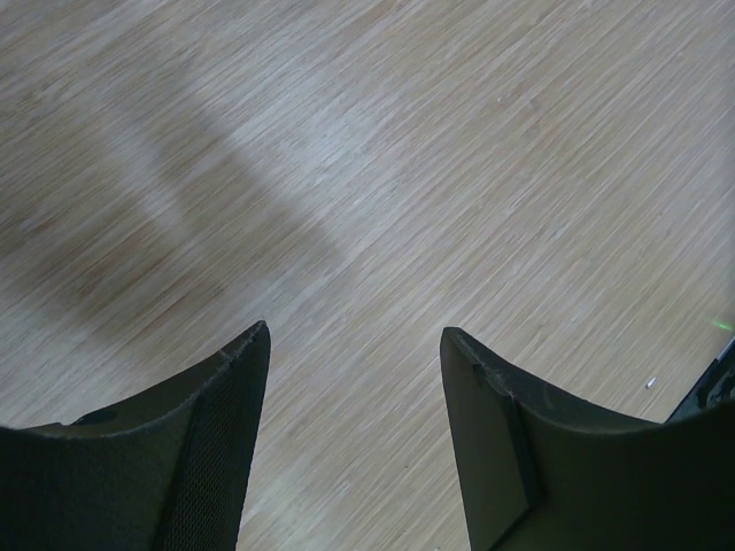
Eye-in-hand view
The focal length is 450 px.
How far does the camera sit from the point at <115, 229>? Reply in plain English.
Its depth is about 5.4 inches.
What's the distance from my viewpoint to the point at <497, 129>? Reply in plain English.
8.2 inches or so.
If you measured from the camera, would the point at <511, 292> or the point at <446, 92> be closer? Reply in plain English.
The point at <446, 92>, by the look of it.
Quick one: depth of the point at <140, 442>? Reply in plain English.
About 2.4 inches from the camera.
